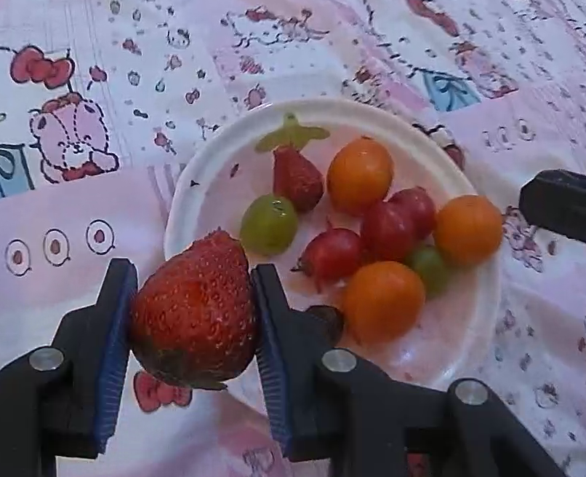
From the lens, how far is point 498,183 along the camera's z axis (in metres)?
0.296

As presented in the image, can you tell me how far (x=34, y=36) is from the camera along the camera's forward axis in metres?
0.242

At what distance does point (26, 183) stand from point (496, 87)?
349 millimetres

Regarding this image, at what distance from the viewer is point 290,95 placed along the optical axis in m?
0.275

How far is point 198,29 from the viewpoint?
0.937 ft

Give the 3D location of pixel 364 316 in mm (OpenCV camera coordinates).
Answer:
(37, 39, 221)

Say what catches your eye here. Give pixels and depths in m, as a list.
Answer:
- bedsheet (41,1): 0.254 m
- white plate (464,341): 0.243 m
- big strawberry (193,318): 0.096 m

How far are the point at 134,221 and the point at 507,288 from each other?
230 mm

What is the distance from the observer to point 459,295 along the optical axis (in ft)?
0.863

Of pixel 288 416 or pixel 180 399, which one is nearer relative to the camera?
pixel 288 416

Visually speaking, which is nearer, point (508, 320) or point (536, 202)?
point (536, 202)

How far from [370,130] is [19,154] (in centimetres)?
21.4

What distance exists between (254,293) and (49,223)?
0.483 feet

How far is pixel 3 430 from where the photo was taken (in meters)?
0.054

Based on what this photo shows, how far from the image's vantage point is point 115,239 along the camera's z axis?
211mm

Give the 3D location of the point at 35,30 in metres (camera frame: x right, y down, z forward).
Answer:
(-0.172, -0.140, 0.244)

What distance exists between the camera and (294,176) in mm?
246

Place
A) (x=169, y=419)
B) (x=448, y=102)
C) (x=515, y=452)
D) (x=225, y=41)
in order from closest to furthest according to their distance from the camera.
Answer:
(x=515, y=452) < (x=169, y=419) < (x=225, y=41) < (x=448, y=102)
